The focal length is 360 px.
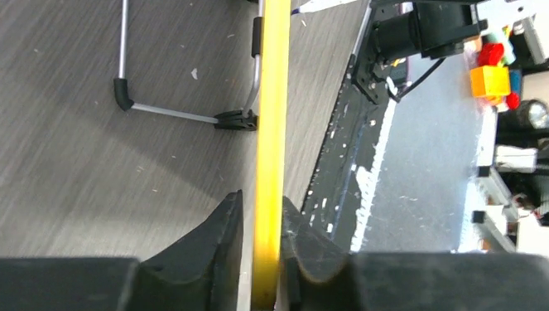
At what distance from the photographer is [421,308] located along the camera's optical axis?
0.106 feet

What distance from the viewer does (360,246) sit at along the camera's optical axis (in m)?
0.504

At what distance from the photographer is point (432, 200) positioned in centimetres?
67.3

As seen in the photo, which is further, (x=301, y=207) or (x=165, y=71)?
(x=301, y=207)

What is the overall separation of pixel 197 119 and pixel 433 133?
518mm

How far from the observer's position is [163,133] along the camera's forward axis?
0.314m

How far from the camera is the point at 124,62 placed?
11.56 inches

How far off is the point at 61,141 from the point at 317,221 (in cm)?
29.9

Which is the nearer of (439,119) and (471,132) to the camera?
(439,119)

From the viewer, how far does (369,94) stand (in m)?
0.536

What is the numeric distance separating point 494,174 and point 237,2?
749 millimetres

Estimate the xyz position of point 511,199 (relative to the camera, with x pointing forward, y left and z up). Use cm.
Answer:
(92.3, -60.2, -11.2)

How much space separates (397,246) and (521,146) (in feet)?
10.947

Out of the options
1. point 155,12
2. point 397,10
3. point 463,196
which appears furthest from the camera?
point 463,196

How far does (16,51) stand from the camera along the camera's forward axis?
242 mm

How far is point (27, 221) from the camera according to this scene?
9.42 inches

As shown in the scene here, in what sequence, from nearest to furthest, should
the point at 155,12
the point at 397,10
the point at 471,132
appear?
the point at 155,12 < the point at 397,10 < the point at 471,132

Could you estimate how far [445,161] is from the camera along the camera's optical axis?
0.724m

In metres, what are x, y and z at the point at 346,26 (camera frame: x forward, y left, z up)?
(0.520, -0.103, 0.185)

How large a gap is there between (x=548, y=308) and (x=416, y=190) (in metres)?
0.641

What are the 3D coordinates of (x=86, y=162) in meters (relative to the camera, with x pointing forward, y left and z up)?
(0.268, 0.144, -0.005)

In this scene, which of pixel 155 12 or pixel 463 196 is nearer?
pixel 155 12

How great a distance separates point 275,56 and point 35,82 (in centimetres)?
23.5
